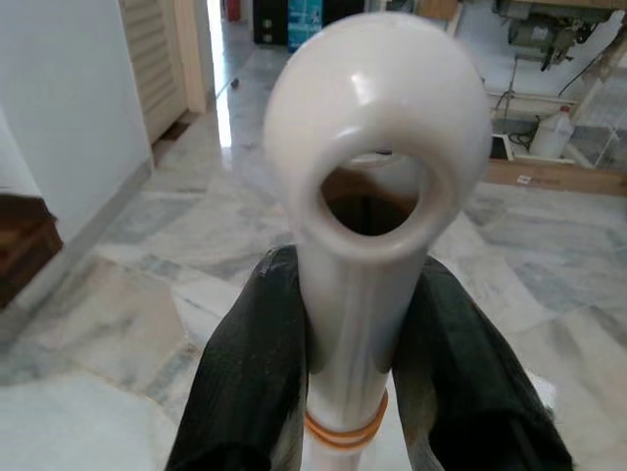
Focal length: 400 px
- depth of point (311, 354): 7.9 centimeters.
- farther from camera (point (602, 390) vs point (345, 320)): Point (602, 390).
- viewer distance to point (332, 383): 8.5 centimeters.
